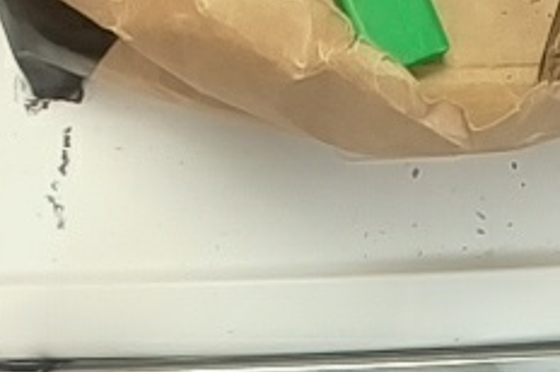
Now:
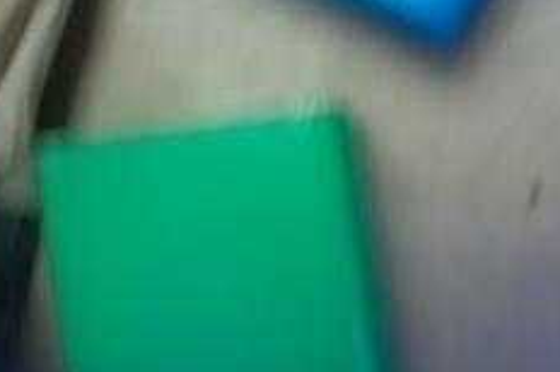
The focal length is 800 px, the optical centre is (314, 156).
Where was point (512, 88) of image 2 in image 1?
out of view
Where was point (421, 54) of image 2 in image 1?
out of view
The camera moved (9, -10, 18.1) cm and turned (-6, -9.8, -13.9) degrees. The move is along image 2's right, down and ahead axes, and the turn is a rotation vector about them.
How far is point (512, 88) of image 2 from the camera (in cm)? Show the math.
In image 1: out of view, so can't triangulate
Depth by eye ≈ 8.0 cm
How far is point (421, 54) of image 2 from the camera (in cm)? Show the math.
In image 1: out of view, so can't triangulate
Depth by eye ≈ 8.1 cm
